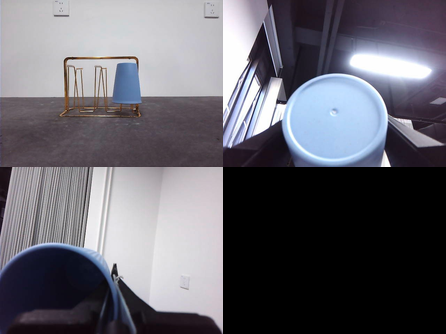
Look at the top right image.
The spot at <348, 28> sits 252.6 centimeters from the camera.
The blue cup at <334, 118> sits 9.6 centimeters from the camera.
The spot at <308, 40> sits 270.4 centimeters from the camera.
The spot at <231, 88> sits 141.1 centimeters from the camera.
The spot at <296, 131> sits 9.1 centimeters from the camera.
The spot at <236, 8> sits 126.1 centimeters from the camera.
